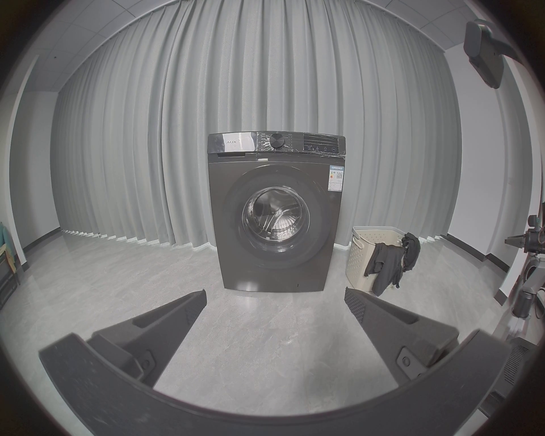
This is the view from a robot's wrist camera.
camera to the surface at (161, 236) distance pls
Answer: Roughly 121.9 centimeters.
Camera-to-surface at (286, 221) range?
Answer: Roughly 65.4 centimeters.
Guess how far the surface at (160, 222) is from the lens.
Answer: Roughly 118.4 centimeters.
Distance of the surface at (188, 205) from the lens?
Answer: Roughly 113.7 centimeters.
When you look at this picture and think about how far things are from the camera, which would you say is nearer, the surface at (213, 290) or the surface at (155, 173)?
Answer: The surface at (213, 290).
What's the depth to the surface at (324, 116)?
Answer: Roughly 97.1 centimeters.
